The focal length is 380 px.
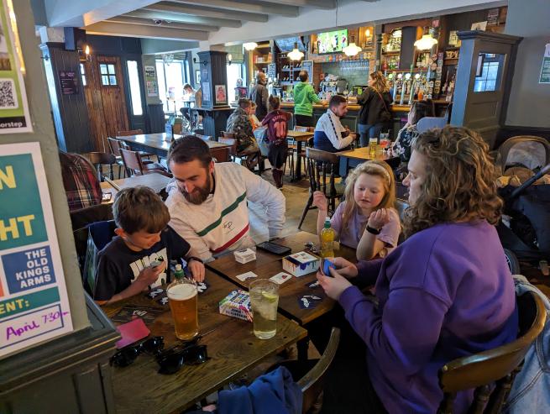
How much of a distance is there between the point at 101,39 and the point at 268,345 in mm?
10169

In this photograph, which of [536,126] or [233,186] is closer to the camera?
[233,186]

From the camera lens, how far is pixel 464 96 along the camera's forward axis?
4.00 metres

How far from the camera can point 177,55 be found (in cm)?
1241

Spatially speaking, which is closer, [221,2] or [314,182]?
[314,182]

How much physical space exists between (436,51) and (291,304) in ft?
25.0

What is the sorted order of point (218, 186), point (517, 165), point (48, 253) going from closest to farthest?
point (48, 253) < point (218, 186) < point (517, 165)

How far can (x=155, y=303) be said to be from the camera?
1.42 m

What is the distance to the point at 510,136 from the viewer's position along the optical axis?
4570 mm

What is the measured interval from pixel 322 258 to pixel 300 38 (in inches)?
372

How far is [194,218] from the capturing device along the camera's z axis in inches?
76.5

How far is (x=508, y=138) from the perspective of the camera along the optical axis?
4184mm

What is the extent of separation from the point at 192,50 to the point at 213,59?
3816 mm

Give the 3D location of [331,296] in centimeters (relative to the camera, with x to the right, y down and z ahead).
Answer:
(21, 33, 139)

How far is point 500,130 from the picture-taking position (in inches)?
183

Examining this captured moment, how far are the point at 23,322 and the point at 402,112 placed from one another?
7353mm

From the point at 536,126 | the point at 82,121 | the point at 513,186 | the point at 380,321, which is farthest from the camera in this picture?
the point at 82,121

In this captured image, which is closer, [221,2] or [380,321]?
[380,321]

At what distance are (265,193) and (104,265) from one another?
1079mm

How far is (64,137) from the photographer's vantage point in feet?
22.3

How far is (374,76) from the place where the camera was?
22.0 feet

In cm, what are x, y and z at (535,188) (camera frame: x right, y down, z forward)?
(184, -13, 265)

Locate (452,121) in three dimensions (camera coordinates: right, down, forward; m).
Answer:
(2.00, -0.97, 4.24)
